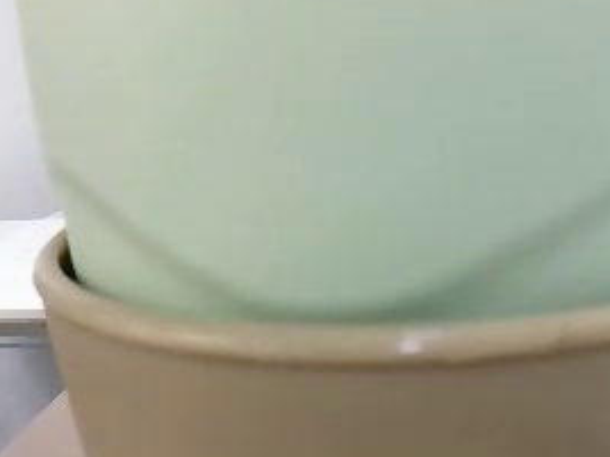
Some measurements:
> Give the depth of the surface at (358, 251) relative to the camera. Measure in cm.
Estimated at 6.2 cm.
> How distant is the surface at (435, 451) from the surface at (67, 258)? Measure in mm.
~41 mm
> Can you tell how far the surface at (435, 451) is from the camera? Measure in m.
Roughly 0.059 m from the viewpoint.
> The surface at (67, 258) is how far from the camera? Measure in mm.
79 mm, roughly.
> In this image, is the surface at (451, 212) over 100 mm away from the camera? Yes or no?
no
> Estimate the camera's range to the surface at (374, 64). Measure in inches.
The camera is 2.3 in from the surface at (374, 64).
